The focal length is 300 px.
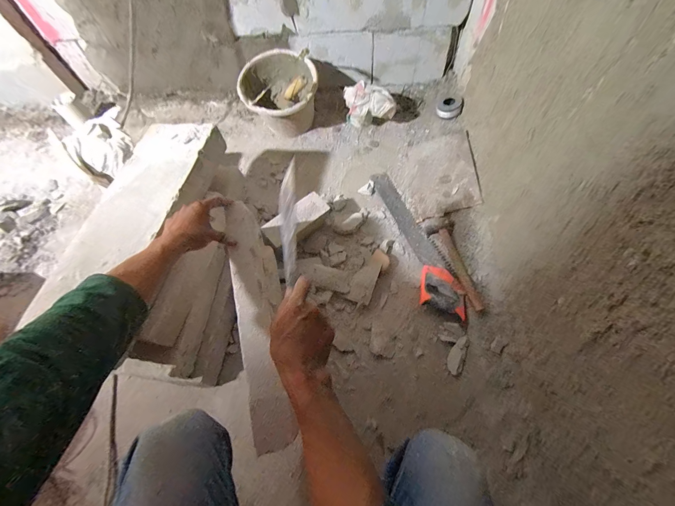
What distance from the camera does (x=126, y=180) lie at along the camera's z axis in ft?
2.343

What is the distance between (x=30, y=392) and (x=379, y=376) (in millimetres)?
652

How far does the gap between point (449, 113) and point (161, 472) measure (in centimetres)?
121.6

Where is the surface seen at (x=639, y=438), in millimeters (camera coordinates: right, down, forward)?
(395, 243, 394)

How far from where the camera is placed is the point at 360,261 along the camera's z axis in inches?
35.50

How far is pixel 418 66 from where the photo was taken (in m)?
1.150

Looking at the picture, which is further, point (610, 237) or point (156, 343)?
point (156, 343)

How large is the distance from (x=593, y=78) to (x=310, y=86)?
0.809 metres

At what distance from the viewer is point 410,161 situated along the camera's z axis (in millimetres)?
1072

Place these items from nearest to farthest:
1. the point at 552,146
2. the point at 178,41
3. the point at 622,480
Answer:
the point at 622,480
the point at 552,146
the point at 178,41

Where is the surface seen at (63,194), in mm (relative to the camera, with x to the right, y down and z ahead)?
(-1033, -219, 1133)

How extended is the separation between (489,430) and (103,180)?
1.215m

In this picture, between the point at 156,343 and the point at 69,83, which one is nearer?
the point at 156,343

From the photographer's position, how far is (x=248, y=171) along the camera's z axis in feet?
3.698

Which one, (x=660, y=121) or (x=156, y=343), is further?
(x=156, y=343)

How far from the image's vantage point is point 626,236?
406 millimetres

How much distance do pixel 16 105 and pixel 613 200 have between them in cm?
204.1

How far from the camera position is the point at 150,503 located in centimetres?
39.2

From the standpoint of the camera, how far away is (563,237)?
0.535 m

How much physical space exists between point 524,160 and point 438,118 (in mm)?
531

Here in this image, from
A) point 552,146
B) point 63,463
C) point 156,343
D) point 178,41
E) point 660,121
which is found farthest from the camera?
point 178,41

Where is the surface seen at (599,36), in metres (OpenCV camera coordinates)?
(0.392, -0.323, 0.449)

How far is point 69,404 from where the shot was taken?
0.962ft
